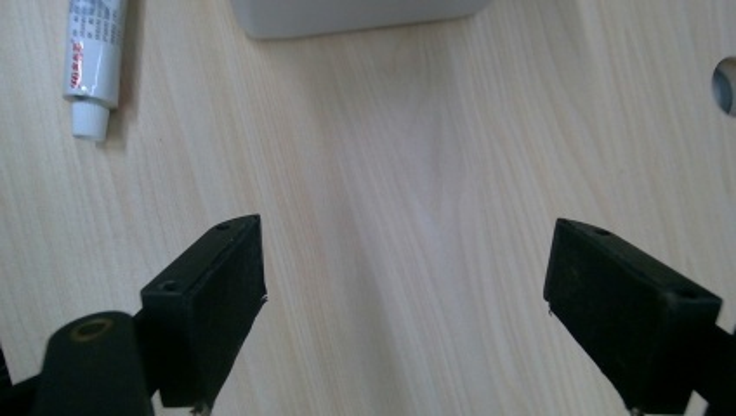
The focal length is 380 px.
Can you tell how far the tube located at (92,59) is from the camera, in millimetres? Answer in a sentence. The z-distance from the camera to the tube located at (92,59) is 179mm.
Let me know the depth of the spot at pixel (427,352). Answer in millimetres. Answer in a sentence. The spot at pixel (427,352) lies at roughly 237mm from the camera.
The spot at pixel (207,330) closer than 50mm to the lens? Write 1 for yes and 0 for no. 0
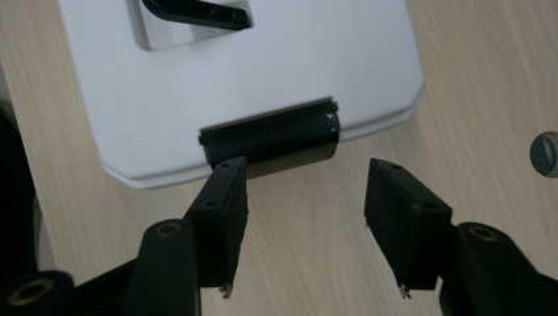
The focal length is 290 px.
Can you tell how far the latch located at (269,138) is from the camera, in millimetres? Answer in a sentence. The z-distance from the camera to the latch located at (269,138) is 142mm.
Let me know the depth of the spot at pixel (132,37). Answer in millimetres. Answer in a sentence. The spot at pixel (132,37) lies at roughly 141mm from the camera.
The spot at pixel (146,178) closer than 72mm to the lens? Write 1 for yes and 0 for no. 0
